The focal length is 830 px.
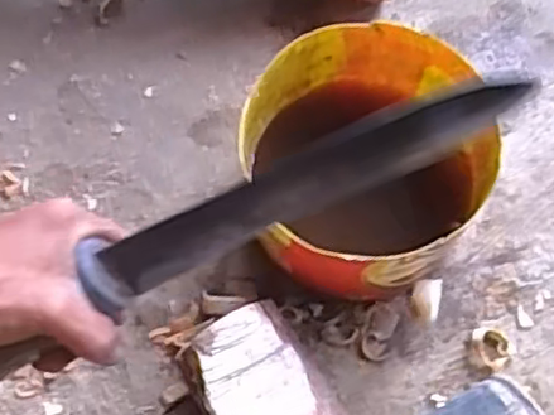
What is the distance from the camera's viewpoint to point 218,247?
0.401 m

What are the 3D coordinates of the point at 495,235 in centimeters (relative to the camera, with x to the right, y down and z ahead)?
(14.7, 1.9, 55.1)

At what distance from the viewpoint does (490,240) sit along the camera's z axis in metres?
0.550

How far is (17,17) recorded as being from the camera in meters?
0.612

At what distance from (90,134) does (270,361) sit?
0.217 m

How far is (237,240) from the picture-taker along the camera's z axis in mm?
398

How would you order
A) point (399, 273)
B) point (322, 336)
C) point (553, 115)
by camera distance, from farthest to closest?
1. point (553, 115)
2. point (322, 336)
3. point (399, 273)

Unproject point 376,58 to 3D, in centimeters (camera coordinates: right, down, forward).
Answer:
(6.4, -9.6, 52.8)

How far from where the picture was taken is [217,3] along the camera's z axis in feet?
2.018

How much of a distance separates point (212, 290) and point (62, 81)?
0.618ft

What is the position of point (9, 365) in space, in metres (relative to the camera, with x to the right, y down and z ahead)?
(-0.135, 0.080, 0.428)

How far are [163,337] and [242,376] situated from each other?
81 mm

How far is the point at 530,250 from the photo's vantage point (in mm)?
547

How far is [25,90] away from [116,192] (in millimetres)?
102

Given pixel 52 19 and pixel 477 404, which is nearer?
pixel 477 404

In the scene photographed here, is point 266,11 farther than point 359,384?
Yes

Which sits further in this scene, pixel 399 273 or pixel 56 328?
pixel 399 273

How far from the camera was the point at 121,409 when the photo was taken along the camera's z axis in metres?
0.513

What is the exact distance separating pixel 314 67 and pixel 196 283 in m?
0.158

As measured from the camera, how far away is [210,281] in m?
0.541

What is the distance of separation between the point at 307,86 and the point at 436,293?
0.518ft

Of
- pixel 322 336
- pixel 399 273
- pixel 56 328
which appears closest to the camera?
pixel 56 328

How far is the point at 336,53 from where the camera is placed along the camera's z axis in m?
0.520
